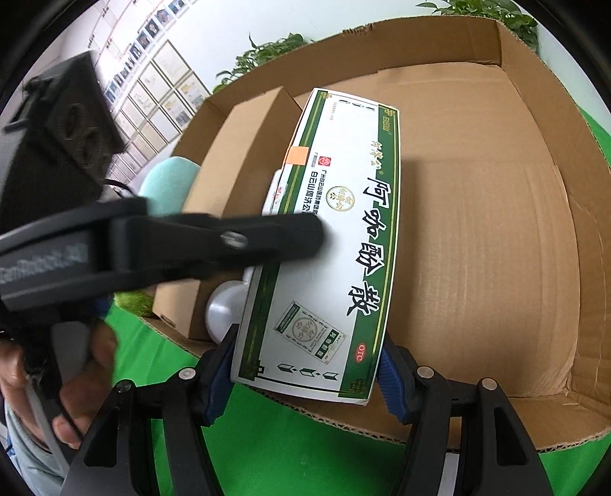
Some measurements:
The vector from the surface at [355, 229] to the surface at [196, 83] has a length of one hundred fifty-eight centimetres.
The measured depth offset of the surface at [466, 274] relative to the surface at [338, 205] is two centimetres.
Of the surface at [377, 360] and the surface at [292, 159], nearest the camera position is the surface at [377, 360].
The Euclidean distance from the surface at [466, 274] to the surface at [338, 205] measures eleven centimetres.
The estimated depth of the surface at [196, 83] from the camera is one hundred one centimetres.
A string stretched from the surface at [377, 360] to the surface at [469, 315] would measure nine centimetres.
